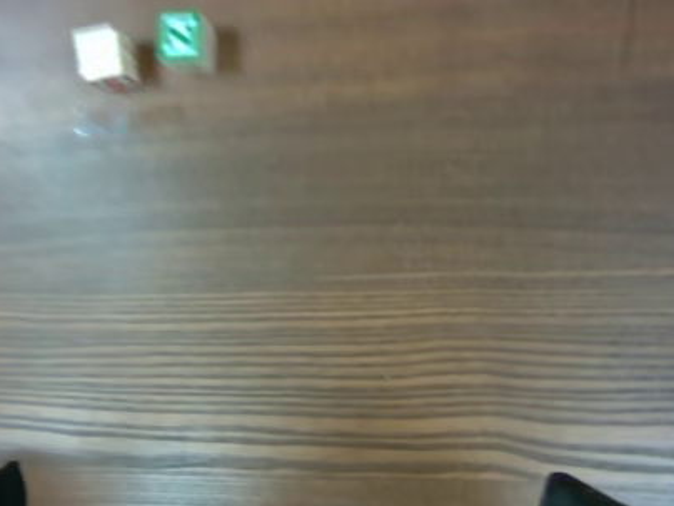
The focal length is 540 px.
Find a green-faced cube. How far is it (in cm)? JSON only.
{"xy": [184, 30], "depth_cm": 35.1}
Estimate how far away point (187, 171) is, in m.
0.395
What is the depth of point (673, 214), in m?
0.342
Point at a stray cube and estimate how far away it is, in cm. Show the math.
Pixel: (107, 64)
Endpoints: (76, 63), (134, 54)
Size in pixels = sqrt((134 - 76)^2 + (63 - 54)^2) = 59 px
Real size ≈ 3.9 cm
Distance = focal length * real size / size in pixels = 540 * 3.9 / 59 = 35.7 cm
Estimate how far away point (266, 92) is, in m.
0.377
